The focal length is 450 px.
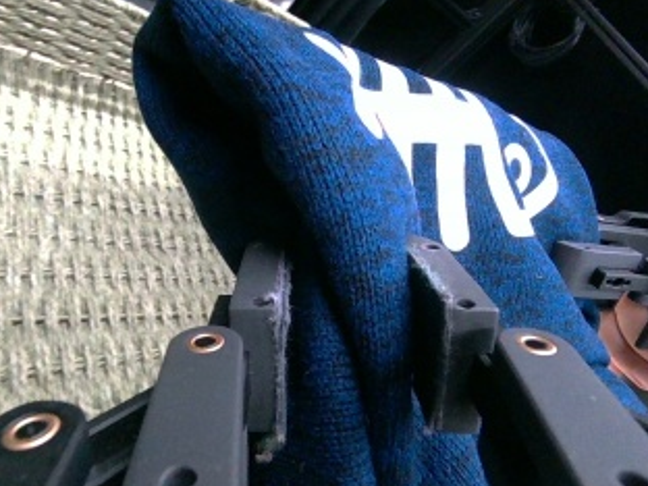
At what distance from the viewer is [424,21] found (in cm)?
175.7

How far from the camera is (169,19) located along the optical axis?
0.296 feet

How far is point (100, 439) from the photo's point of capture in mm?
62

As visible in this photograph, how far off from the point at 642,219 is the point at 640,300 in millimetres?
72

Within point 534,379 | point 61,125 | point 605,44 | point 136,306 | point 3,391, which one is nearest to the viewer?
point 534,379

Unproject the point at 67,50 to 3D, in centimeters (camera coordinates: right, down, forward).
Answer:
(-17.8, -13.3, 30.2)

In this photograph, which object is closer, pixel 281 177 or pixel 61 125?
pixel 281 177

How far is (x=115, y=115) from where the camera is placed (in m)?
0.32

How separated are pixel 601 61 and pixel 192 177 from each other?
5.918ft

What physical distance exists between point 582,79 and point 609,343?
1.59 metres

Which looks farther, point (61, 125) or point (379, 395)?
point (61, 125)

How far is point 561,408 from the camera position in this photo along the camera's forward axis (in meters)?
0.06

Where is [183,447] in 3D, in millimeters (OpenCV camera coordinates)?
(-16, 23, 50)

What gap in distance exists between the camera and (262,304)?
77mm

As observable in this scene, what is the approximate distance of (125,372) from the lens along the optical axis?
22.9 centimetres

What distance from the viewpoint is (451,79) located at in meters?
1.79

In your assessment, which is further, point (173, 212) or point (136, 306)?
point (173, 212)

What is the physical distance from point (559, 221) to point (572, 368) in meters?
0.16

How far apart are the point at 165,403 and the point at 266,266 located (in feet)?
0.12

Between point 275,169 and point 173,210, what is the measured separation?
0.806 ft

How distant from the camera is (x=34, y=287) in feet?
0.72

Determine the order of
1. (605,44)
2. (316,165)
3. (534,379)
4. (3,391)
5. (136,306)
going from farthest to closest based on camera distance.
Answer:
1. (605,44)
2. (136,306)
3. (3,391)
4. (316,165)
5. (534,379)

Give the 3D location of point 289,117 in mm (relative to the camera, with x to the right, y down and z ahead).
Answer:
(-7, -24, 85)
